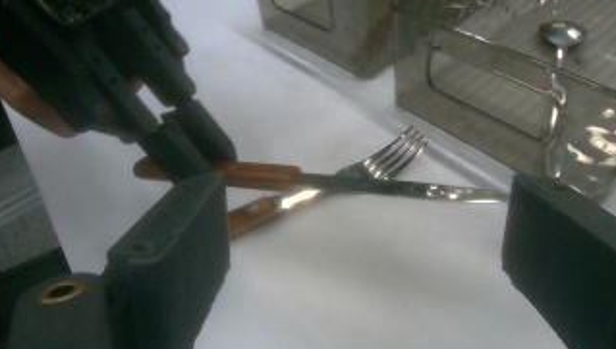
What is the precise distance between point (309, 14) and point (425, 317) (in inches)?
9.88

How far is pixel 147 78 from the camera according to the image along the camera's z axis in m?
0.218

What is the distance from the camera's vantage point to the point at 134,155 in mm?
311

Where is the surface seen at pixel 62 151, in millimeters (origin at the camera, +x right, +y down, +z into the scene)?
(-186, -18, 326)

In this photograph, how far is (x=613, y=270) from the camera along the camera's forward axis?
2.61 inches

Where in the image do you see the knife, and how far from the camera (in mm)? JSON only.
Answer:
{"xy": [383, 187], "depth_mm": 210}

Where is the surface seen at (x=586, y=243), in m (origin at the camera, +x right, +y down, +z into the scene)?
(0.049, 0.012, 0.072)

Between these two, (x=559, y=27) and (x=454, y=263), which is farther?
(x=559, y=27)

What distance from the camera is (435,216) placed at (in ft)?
0.778

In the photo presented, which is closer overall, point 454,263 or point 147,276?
point 147,276

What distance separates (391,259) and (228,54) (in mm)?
259

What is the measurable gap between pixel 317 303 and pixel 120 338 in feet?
0.510

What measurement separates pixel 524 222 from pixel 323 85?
0.265 meters

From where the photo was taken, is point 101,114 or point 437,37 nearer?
point 101,114

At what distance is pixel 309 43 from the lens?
1.193 ft

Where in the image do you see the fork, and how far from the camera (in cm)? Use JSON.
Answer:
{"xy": [387, 157], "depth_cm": 26.8}

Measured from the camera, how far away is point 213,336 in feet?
0.684

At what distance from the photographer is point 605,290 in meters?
0.068

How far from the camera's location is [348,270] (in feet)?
0.728
